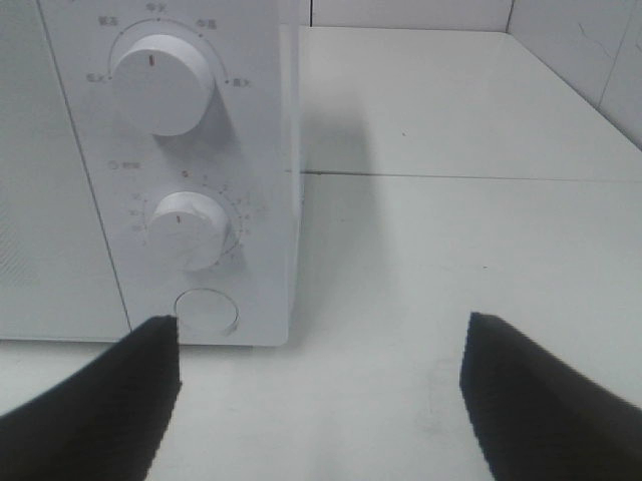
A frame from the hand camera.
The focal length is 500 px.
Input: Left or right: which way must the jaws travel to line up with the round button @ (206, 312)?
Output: Left.
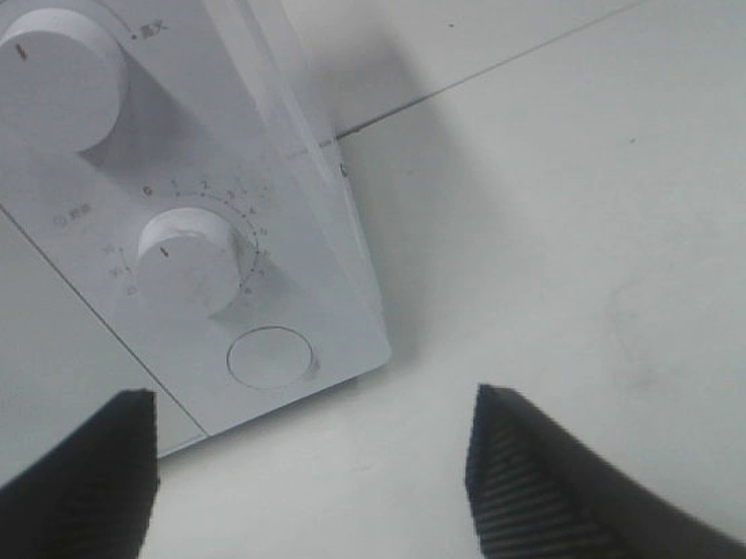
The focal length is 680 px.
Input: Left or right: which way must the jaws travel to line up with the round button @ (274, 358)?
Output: Left.
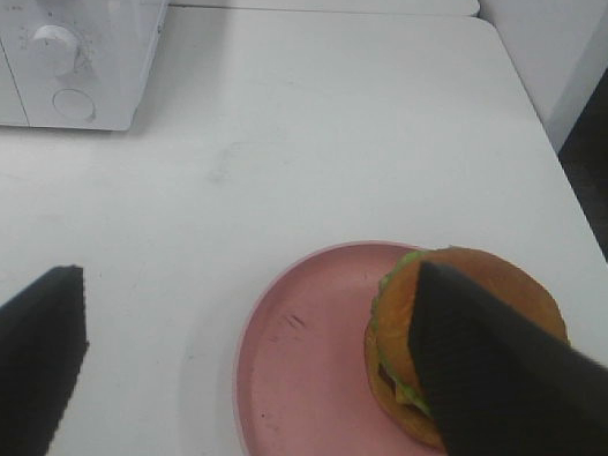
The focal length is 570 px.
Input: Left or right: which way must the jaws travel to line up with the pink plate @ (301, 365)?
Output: Right.
